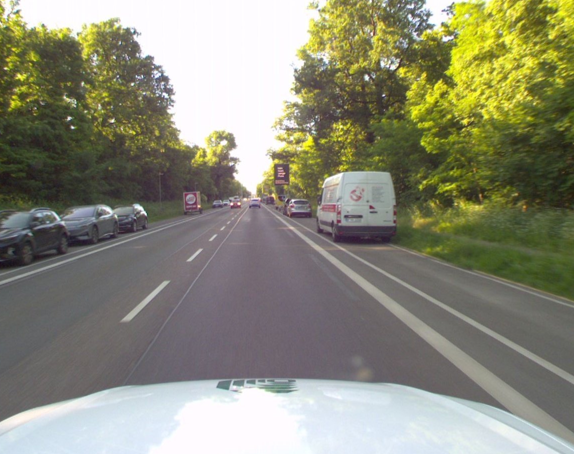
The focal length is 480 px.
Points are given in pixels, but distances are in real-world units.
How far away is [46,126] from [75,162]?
4407 mm

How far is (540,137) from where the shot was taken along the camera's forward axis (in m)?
16.8

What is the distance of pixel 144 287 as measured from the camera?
843cm

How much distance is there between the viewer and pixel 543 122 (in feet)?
56.1

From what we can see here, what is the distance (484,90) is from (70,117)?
3043 cm

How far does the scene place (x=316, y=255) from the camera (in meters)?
13.0

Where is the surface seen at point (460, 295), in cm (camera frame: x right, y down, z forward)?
(265, 104, 788)

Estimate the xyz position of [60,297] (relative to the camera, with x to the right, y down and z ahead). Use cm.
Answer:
(-373, 113, 773)

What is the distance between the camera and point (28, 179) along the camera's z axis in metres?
34.0

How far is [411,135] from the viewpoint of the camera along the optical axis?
30317mm

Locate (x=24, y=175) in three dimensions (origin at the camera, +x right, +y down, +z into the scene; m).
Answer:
(-17.90, -3.44, 31.30)

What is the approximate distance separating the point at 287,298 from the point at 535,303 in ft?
11.8

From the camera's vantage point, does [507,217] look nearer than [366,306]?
No

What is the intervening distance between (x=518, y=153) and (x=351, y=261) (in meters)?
9.33

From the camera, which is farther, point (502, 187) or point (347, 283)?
point (502, 187)

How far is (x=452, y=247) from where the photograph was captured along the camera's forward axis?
1365 cm

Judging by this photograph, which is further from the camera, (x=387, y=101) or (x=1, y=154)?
(x=387, y=101)

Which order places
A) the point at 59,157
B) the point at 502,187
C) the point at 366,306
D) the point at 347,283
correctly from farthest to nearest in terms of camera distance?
the point at 59,157, the point at 502,187, the point at 347,283, the point at 366,306

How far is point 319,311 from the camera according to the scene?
262 inches

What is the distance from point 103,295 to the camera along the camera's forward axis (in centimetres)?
780

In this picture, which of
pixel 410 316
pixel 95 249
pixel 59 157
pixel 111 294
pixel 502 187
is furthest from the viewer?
pixel 59 157

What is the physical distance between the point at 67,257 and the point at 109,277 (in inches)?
207

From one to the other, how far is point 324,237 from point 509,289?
10996 millimetres
